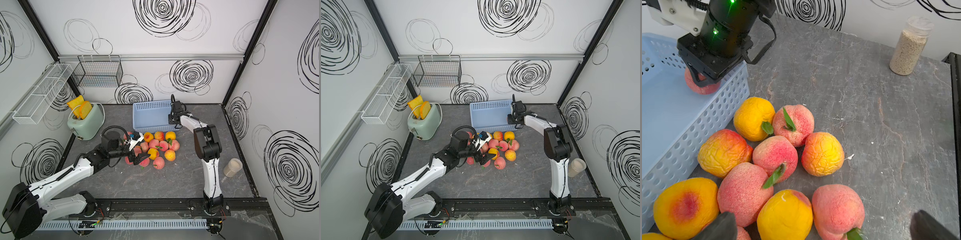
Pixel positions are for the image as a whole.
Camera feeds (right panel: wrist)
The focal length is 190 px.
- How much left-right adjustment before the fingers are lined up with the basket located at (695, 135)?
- About 18.2 cm left, I think.
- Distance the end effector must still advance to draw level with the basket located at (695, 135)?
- 16.4 cm ahead.
